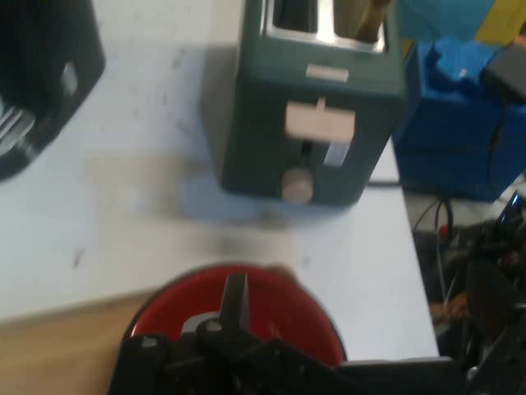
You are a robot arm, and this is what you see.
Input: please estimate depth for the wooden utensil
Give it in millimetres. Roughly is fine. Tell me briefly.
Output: 380 millimetres or so.
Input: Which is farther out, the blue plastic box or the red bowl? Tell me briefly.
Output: The blue plastic box, it's more distant.
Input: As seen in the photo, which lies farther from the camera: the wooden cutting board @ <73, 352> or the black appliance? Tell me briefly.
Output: the black appliance
